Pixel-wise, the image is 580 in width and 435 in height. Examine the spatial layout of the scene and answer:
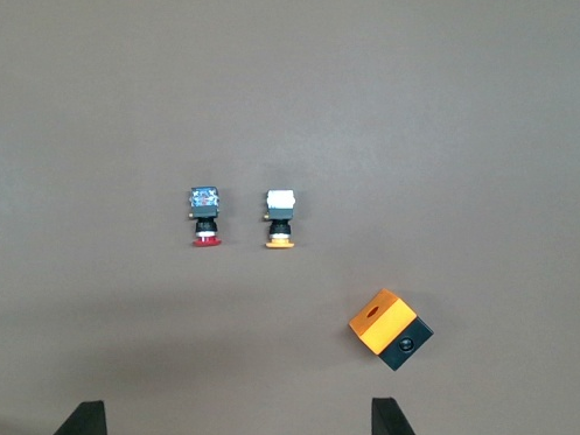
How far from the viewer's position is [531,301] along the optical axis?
0.65 m

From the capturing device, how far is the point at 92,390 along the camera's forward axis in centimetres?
61.7

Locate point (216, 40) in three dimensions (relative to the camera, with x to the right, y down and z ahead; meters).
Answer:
(-0.100, -0.238, 0.616)

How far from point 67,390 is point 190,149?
385 millimetres

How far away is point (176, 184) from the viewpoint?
24.33 inches

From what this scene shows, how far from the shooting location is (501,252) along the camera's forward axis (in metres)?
0.65

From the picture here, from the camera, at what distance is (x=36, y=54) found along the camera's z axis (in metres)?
0.60

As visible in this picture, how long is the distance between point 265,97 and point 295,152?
85 mm

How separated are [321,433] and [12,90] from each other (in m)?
0.65

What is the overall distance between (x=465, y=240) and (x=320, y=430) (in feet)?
1.12

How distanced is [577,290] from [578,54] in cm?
33.0

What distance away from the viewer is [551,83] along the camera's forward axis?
0.65 m

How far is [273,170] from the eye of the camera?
0.63 m

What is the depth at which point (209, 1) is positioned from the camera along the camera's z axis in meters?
0.61

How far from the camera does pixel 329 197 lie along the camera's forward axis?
632 mm

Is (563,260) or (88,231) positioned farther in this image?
(563,260)

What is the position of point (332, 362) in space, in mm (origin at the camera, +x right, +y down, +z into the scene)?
(60, 207, 638)

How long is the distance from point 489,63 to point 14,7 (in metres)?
0.65

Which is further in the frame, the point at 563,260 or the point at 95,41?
the point at 563,260

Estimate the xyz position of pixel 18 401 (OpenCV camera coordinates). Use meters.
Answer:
(-0.389, 0.264, 0.610)

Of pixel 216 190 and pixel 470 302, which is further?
pixel 470 302
